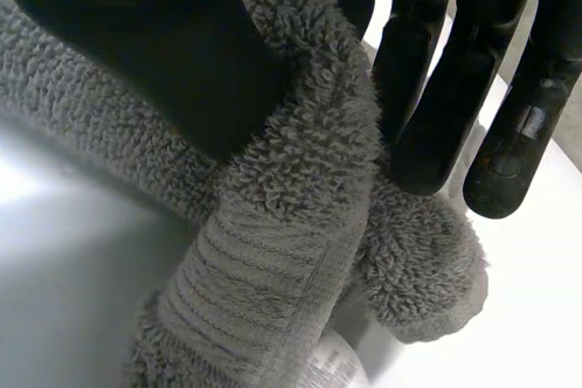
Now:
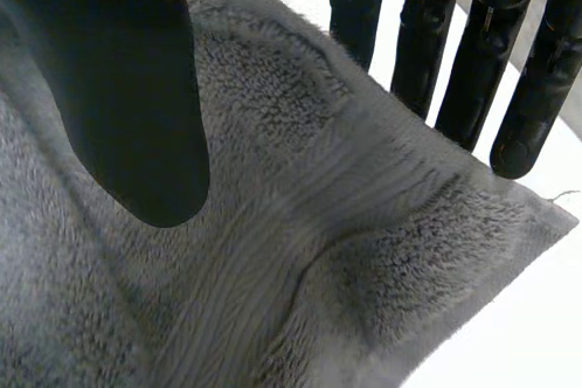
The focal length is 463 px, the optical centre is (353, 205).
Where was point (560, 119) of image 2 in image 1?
[568, 159]
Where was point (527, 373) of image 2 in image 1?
out of view
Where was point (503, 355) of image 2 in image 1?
out of view
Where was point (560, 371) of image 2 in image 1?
out of view
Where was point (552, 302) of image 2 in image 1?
out of view
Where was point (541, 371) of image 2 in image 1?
out of view
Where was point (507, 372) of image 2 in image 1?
out of view
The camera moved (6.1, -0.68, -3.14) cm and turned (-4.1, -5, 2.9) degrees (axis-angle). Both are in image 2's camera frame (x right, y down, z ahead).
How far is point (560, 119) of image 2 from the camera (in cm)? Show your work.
In image 1: (568, 159)
Lens distortion: small
With the camera's turn undone = (568, 159) rotated by (4.1, 5, -2.9) degrees = (618, 110)
Shift in x = 618 − 560 = 58 px
Pixels from centre = 618 − 353 = 265 px
Depth = (focal length × move right − pixels from centre × move ahead) / shift = (463 × 6.1 − 265 × (-3.14)) / 58 = (2824.3 − (-832.1)) / 58 = 3656.4 / 58 = 63.0 cm
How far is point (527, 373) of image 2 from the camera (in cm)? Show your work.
In image 1: out of view, so can't triangulate
Depth ≈ 28.6 cm
